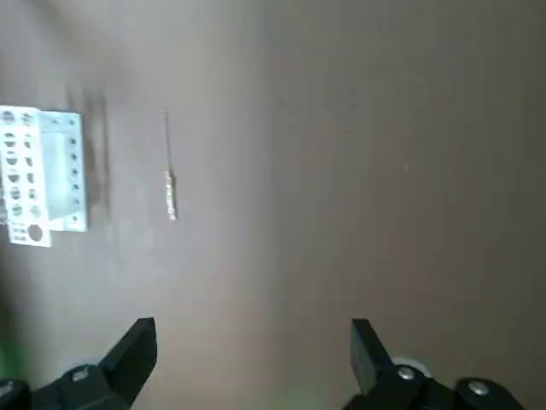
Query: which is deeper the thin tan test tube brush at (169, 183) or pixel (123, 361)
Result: the thin tan test tube brush at (169, 183)
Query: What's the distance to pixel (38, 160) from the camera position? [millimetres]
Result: about 509 mm
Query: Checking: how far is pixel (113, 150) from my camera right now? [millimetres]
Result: about 593 mm
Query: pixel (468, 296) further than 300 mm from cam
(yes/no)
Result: yes
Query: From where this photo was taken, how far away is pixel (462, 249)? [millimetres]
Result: about 557 mm
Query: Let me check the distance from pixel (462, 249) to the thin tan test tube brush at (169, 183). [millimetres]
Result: about 523 mm
